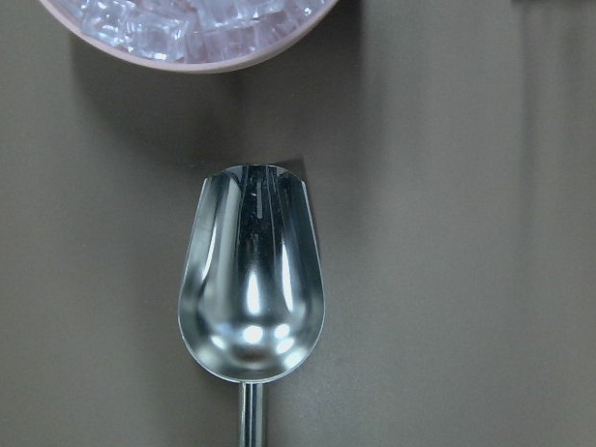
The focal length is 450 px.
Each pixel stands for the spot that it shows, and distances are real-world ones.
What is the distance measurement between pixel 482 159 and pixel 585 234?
9.6 cm

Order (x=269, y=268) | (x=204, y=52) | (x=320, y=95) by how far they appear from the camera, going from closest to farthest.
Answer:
(x=204, y=52)
(x=269, y=268)
(x=320, y=95)

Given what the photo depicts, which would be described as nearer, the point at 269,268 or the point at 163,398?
the point at 269,268

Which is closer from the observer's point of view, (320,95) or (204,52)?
(204,52)

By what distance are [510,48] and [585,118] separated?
75 mm

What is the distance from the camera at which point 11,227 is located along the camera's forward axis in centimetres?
32.7

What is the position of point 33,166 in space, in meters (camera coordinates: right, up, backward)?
(-0.191, 0.041, -0.324)

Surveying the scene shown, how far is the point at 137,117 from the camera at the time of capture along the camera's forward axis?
1.053ft

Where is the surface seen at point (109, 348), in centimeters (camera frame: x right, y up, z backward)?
(-14.0, -9.3, -33.3)

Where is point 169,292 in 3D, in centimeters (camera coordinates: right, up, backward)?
(-9.4, -5.1, -33.0)

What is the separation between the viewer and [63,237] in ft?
1.075

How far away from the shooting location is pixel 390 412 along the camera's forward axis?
1.105 feet

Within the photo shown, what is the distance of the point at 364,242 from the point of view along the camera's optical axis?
0.328 metres

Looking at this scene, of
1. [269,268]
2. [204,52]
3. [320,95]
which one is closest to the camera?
[204,52]

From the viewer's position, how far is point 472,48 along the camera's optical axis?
0.318 m

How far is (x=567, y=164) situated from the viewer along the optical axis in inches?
12.79

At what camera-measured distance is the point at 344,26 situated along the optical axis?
31.7cm

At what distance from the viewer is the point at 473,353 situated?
13.15 inches

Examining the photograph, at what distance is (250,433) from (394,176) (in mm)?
202

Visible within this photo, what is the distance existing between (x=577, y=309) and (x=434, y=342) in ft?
0.359

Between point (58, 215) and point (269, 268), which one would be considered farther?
point (58, 215)

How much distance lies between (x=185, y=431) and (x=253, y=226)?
0.167m

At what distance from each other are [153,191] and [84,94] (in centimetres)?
8.4
